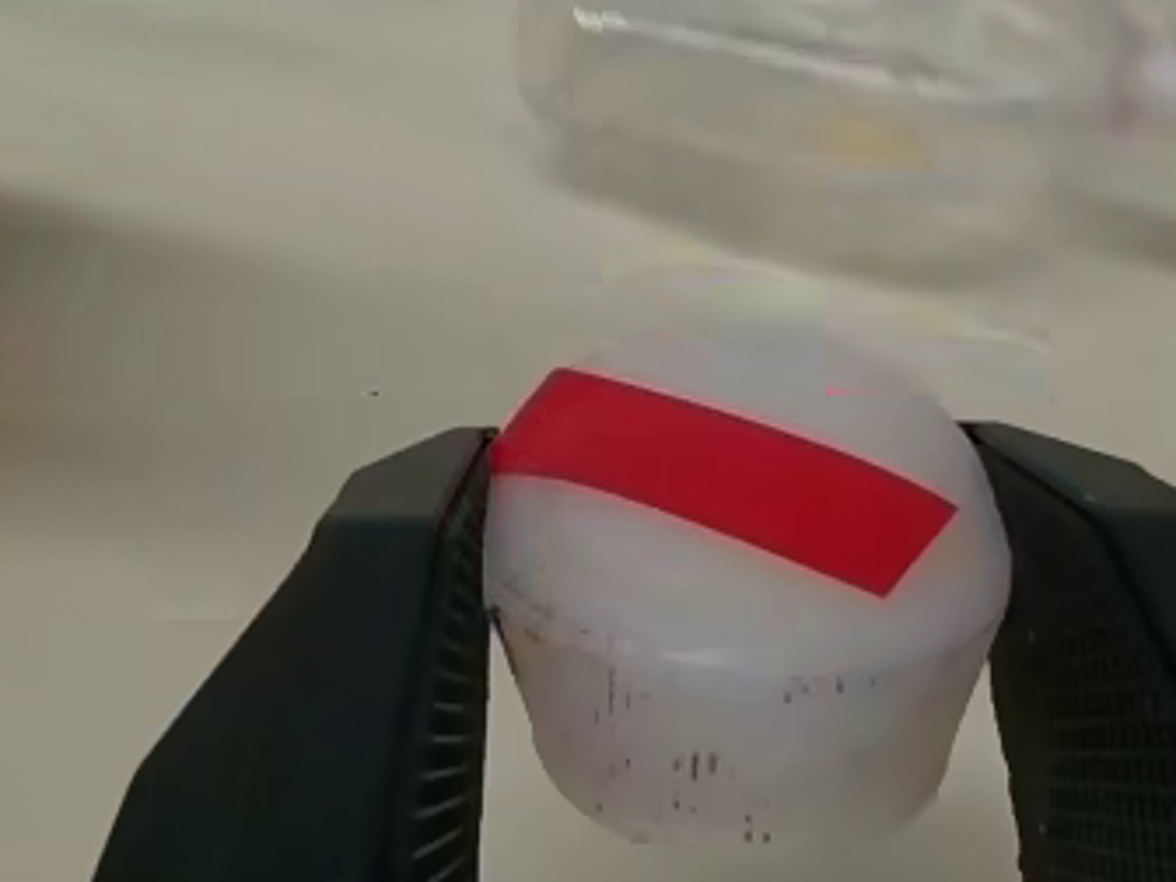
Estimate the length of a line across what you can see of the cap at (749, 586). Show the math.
Physical span ≈ 3.4 cm
Edge pixels: (749, 330), (749, 841)
Span in the image = 841 − 330 = 511 px
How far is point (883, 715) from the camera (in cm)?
7.9
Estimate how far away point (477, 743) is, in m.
0.079
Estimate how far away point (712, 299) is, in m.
0.236
